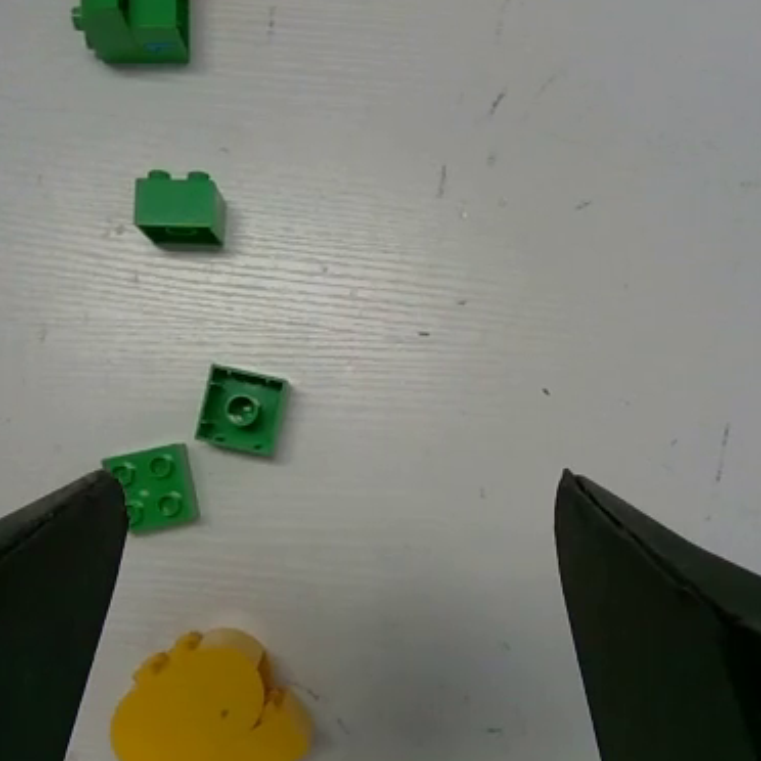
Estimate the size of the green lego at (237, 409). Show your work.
Actual size ≈ 3.3 cm
Opposite edges: (202, 402), (280, 419)
Size in pixels = √((280 - 202)² + (419 - 402)²) = 80 px
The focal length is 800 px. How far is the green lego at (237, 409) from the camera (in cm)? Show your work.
Distance from the camera = focal length × actual size / size in pixels = 800 × 3.3 / 80 = 33.0 cm
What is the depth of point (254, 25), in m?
0.354
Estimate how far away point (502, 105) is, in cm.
35.8
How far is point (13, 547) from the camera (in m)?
0.105
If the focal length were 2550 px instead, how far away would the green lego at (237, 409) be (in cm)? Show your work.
Distance from the camera = focal length × actual size / size in pixels = 2550 × 3.3 / 80 = 105.2 cm
